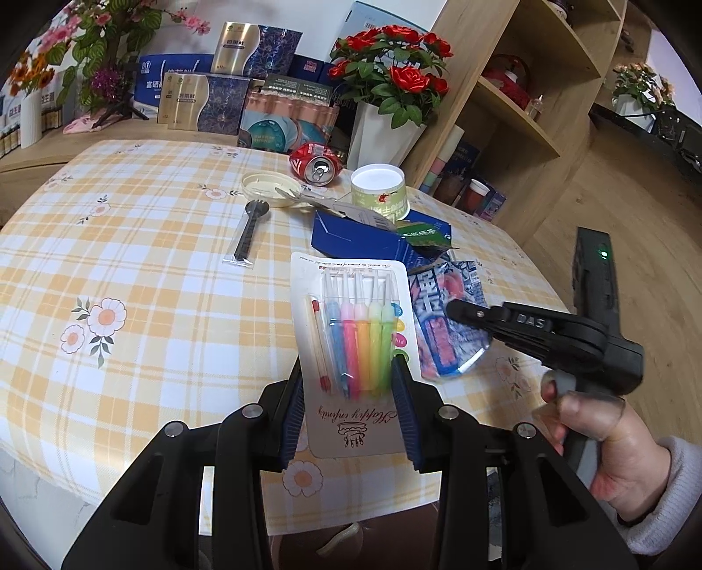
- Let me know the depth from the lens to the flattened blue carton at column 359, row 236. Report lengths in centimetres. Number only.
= 27.0
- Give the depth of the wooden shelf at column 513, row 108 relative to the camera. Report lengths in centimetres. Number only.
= 46.8
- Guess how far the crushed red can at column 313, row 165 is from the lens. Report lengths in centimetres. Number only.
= 40.8
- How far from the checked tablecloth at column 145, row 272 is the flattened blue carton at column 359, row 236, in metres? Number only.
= 0.214
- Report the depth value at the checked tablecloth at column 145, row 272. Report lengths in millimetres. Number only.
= 196
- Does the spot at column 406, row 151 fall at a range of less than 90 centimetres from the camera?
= yes
